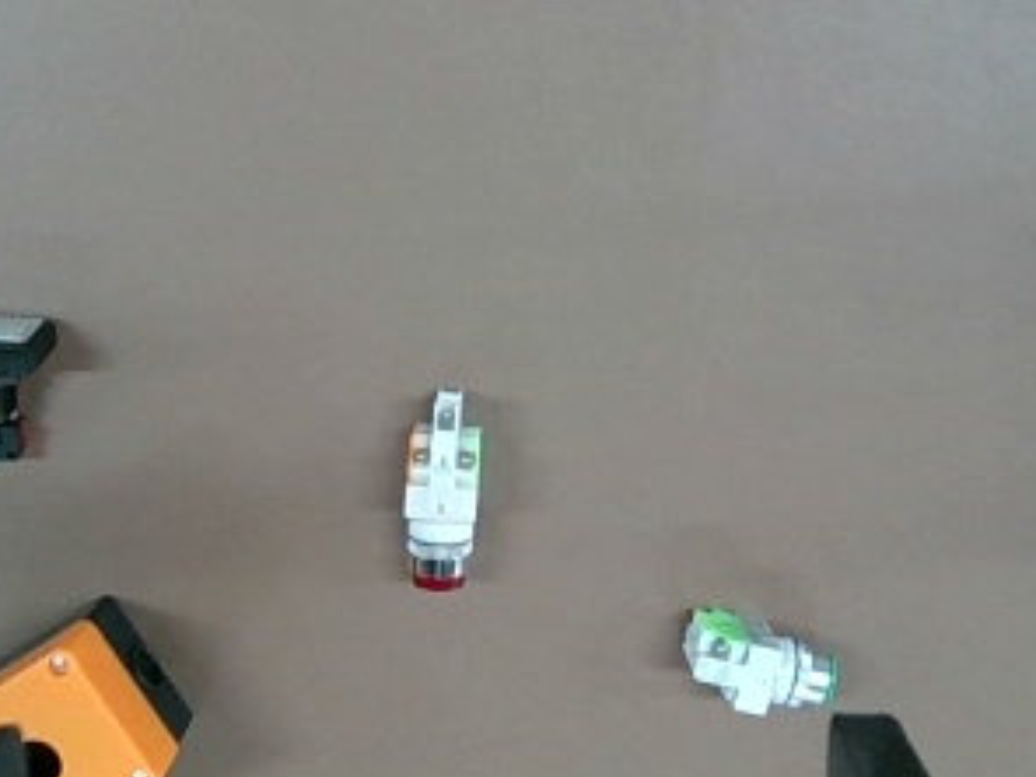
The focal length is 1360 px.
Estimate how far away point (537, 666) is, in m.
0.609
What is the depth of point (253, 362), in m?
0.593
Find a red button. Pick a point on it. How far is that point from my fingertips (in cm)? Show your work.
Where the fingertips would meet: pixel (437, 751), depth ≈ 16.4 cm
Red button: pixel (446, 491), depth ≈ 56.3 cm
Forward = object depth − fingertip depth = 56.3 − 16.4 = 39.9 cm
Right of the fingertips ≈ -2.1 cm
Down from the fingertips ≈ 4.3 cm
Distance = √(forward² + right² + down²) = √(39.9² + (-2.1)² + 4.3²) = 40.2 cm
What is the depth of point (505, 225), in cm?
58.8
